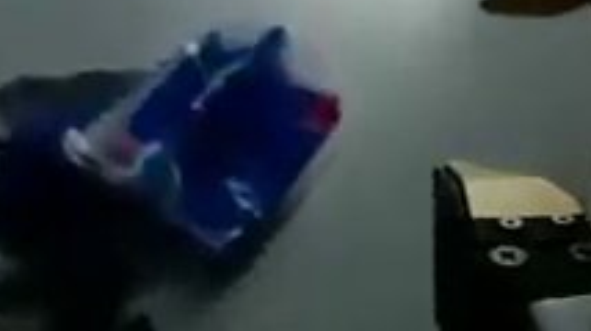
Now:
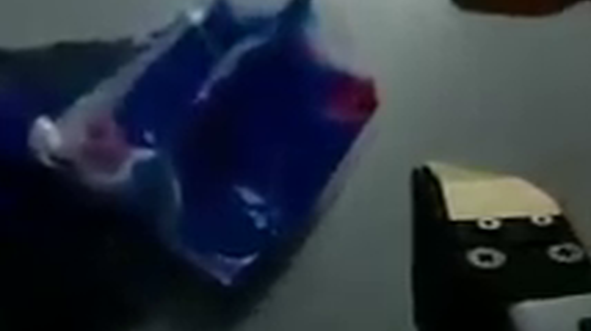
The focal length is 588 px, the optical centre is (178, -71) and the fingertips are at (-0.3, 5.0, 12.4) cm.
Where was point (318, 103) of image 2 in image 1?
[291, 114]
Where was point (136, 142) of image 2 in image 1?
[145, 143]
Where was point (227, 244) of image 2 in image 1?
[219, 220]
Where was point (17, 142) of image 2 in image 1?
[53, 146]
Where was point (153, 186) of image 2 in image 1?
[159, 176]
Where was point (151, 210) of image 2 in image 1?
[158, 194]
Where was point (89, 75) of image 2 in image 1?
[106, 96]
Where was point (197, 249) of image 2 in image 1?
[195, 222]
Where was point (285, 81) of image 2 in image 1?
[264, 96]
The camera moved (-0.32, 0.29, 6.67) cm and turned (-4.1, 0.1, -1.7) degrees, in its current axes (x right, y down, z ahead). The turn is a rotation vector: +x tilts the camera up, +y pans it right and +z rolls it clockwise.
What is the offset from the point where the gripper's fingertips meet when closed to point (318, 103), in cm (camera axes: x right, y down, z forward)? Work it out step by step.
In image 1: (291, 114)
Lens distortion: small
Without the rotation = (291, 114) rotated by (4.1, -0.1, 1.7) degrees = (283, 72)
Shift in x = 283 - 318 = -35 px
Pixels from centre = 283 - 178 = 105 px
Depth = (focal length × move right - pixels from centre × move ahead) / shift = (588 × (-0.32) - 105 × 6.67) / (-35) = (-188.16 - 700.35) / (-35) = -888.51 / (-35) = 25.4 cm
Right of the camera ≈ 6.4 cm
Down from the camera ≈ 7.9 cm
From the fingertips = (right, down, depth) - fingertips = (6.4, 7.9, 25.4) - (-0.3, 5.0, 12.4) = (6.7, 2.9, 13.0) cm
Is that point where the fingertips would close? no
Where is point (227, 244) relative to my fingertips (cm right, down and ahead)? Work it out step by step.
In image 1: (219, 220)
Lens distortion: large, but it mostly cancels out here
Without the rotation = (219, 220) rotated by (4.1, -0.1, 1.7) degrees = (209, 170)
Shift in y = 170 - 244 = -74 px
Pixels from centre = 170 - (-71) = 241 px
Depth = (focal length × move down - pixels from centre × move ahead) / shift = (588 × 0.29 - 241 × 6.67) / (-74) = (170.52 - 1607.47) / (-74) = -1436.95 / (-74) = 19.4 cm
Right of the camera ≈ 1.8 cm
Down from the camera ≈ 11.6 cm
From the fingertips = (right, down, depth) - fingertips = (1.8, 11.6, 19.4) - (-0.3, 5.0, 12.4) = (2.1, 6.6, 7.0) cm
Is that point where the fingertips would close? no
